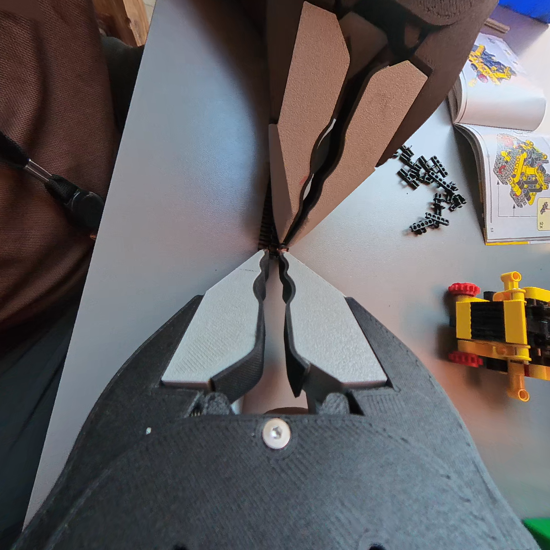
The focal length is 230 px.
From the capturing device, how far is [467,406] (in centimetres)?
16.2

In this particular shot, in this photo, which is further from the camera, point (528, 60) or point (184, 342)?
point (528, 60)

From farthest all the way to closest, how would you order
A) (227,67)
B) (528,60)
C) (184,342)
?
(528,60) > (227,67) > (184,342)

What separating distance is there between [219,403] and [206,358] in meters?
0.016

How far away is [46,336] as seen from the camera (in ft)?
0.682

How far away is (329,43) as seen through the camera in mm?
94

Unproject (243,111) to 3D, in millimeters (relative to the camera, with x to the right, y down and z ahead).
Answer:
(-24, -123, 173)

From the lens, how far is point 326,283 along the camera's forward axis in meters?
0.105

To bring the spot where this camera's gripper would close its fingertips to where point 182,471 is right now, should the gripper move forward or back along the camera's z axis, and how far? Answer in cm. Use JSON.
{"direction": "back", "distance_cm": 10.9}

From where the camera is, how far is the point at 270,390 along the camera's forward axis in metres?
0.138

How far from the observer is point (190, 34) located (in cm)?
17.7

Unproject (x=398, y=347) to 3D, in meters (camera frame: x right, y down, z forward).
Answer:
(0.040, 0.023, 0.074)

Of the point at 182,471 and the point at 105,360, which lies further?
the point at 105,360

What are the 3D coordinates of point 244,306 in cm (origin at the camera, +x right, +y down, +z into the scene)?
(-1.2, 1.2, 9.0)

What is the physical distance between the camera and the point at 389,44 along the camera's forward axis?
0.345 ft

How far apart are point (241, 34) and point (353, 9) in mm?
134

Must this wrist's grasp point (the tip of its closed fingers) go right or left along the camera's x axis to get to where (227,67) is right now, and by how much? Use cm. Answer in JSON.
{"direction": "left", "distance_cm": 3.6}

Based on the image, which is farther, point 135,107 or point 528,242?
point 528,242

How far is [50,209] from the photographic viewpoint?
0.179 metres

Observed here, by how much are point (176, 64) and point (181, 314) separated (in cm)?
19.2

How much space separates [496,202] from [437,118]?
9.3 cm

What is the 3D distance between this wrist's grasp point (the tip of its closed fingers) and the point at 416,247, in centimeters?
11.5

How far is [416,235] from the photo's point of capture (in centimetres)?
18.3

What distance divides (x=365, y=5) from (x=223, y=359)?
14.8 cm

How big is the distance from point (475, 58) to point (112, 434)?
37.6 cm

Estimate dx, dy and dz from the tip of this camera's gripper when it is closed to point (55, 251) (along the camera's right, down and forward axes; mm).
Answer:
(-180, -5, 36)

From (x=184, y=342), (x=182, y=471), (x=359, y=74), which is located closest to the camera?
(x=182, y=471)
